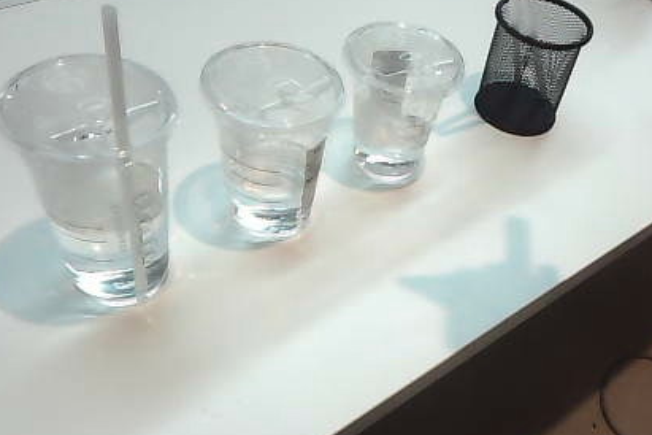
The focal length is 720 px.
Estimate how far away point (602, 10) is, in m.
0.901
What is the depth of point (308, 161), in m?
0.518
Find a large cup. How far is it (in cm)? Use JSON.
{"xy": [51, 110], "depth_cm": 40.5}
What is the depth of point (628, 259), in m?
1.640
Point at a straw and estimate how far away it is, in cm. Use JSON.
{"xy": [129, 223], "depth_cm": 44.8}
